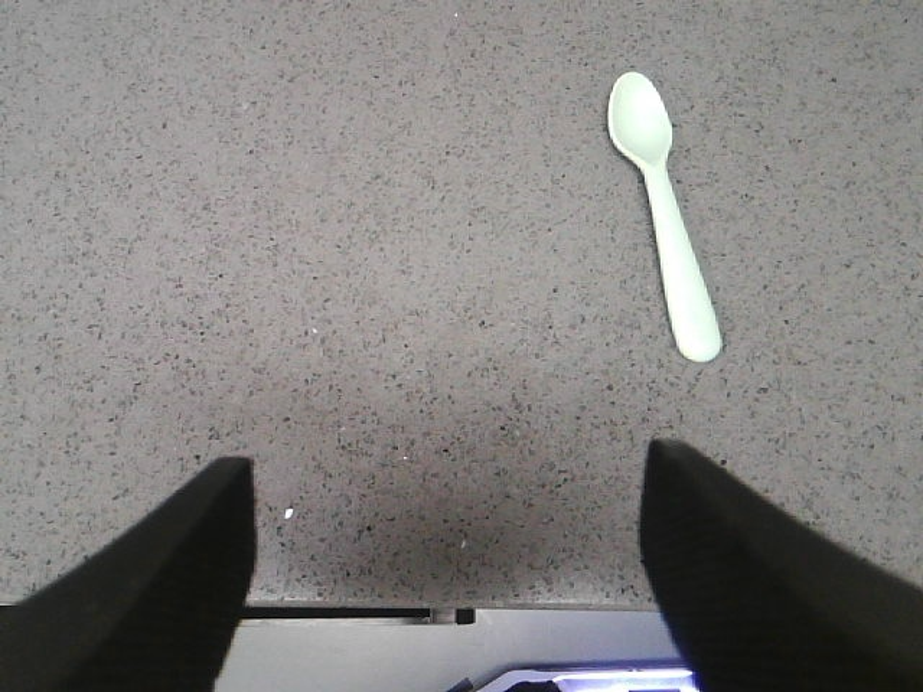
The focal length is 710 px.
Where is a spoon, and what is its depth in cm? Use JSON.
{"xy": [639, 121], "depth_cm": 37.5}
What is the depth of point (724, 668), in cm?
9.2
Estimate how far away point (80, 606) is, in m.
0.07
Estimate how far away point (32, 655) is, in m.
0.06
